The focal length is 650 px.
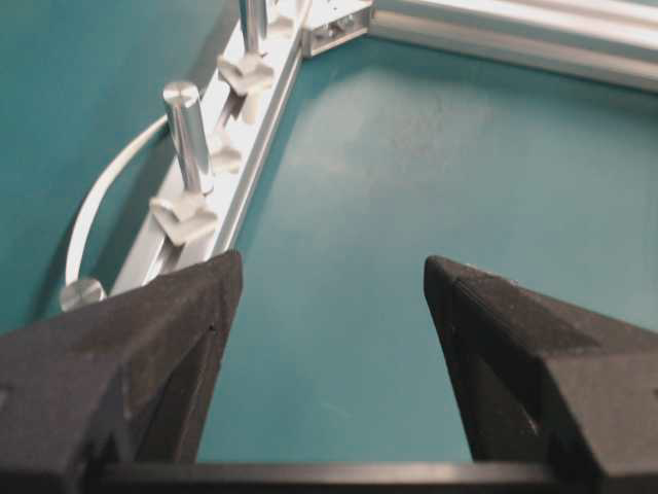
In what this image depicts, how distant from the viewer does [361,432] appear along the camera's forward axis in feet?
0.783

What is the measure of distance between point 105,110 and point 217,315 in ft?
0.667

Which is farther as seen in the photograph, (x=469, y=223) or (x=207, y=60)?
(x=207, y=60)

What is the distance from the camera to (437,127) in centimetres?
31.6

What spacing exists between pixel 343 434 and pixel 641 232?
0.533 ft

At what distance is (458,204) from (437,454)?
0.112 meters

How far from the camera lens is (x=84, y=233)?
0.885ft

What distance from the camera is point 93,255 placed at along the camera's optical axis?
27.0cm

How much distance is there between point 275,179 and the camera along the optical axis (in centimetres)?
29.6

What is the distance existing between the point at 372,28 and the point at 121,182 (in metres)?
0.151

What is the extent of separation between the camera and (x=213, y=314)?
13.7 centimetres

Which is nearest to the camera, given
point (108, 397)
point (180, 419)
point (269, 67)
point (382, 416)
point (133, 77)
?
point (108, 397)

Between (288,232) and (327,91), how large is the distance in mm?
85

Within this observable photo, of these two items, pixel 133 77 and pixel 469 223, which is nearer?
pixel 469 223

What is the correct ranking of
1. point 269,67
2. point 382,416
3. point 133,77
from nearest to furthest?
point 382,416 → point 269,67 → point 133,77

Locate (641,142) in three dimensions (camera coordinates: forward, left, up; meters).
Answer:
(0.318, -0.158, 0.049)

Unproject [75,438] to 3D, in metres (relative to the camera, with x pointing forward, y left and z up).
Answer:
(0.087, 0.032, -0.026)

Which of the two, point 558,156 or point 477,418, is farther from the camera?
point 558,156

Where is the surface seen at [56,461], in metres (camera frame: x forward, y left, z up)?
(0.085, 0.034, -0.029)

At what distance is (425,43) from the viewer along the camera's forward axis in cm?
34.1

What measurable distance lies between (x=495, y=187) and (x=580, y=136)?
5.7 cm

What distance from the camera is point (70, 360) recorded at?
0.091 m

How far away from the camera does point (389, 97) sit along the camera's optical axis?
32.5 cm
